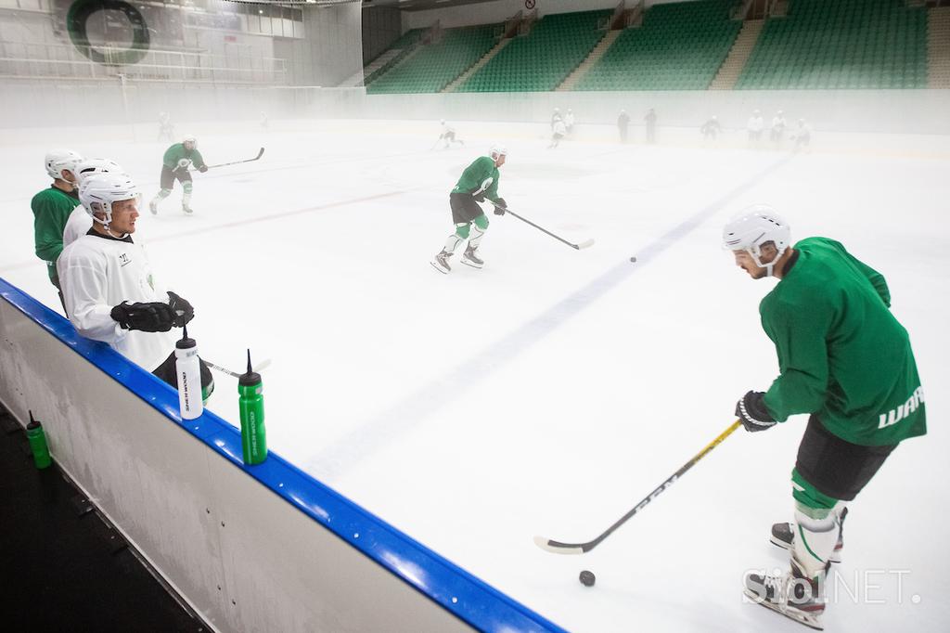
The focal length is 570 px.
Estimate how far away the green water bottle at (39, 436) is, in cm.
225.6
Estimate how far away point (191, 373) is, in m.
1.414
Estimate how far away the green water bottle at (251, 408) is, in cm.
126.6
